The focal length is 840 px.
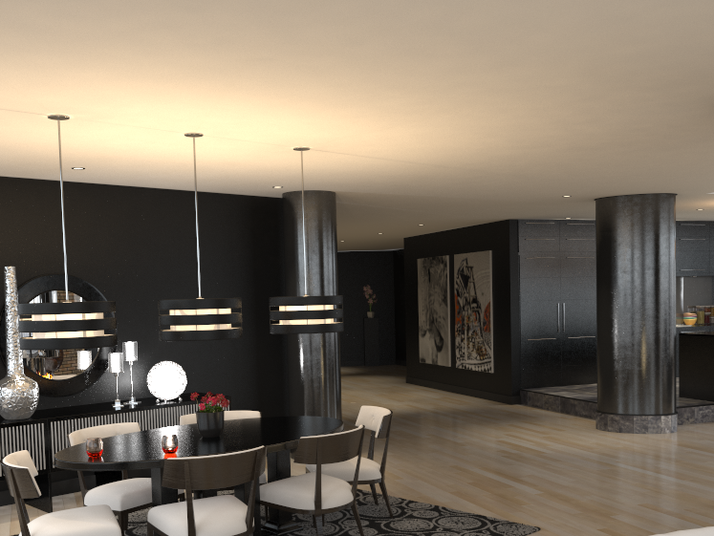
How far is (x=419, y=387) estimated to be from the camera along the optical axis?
15.0 meters

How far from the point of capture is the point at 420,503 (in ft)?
21.5

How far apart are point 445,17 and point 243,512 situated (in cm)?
300

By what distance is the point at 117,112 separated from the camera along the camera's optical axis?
4850mm

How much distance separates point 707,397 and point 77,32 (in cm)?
941

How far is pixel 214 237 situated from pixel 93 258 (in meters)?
1.32

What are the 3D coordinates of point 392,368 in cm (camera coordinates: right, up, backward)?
(81, -229, -1913)

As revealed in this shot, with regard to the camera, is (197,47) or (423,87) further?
(423,87)

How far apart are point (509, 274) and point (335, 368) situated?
4.65m

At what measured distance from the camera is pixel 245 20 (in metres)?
3.34

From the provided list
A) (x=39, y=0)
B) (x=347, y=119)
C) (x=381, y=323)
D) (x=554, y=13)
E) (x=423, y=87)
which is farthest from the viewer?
(x=381, y=323)

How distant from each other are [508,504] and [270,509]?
6.30 ft

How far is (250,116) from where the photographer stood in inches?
199

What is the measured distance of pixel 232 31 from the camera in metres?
3.47

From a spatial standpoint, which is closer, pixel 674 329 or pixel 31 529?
pixel 31 529

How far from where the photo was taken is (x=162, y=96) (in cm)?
452

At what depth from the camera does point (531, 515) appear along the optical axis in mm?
6149

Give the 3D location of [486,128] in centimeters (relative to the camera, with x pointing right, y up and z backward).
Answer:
(85, 90, -561)

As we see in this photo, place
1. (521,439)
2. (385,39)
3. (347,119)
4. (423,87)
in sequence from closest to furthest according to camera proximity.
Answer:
(385,39) → (423,87) → (347,119) → (521,439)

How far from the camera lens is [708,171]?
26.1ft

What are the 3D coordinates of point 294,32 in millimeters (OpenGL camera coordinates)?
(-251, 943, -3513)

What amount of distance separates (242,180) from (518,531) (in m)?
3.93

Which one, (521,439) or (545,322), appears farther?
(545,322)
